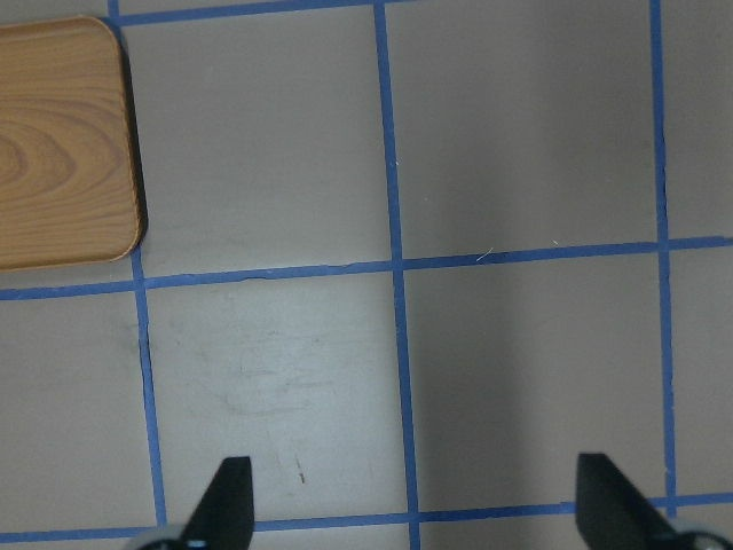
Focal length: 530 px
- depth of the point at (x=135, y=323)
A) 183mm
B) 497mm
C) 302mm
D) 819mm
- B)
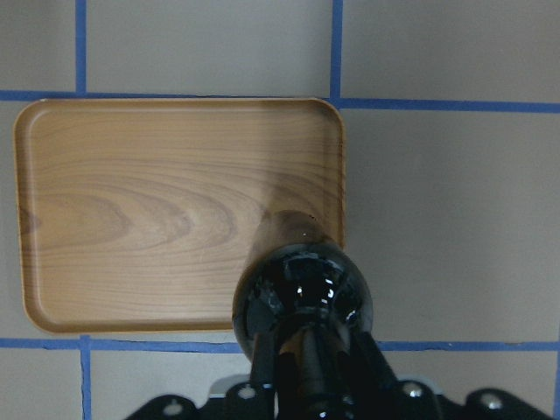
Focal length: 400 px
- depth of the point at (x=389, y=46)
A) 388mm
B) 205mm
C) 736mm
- A)
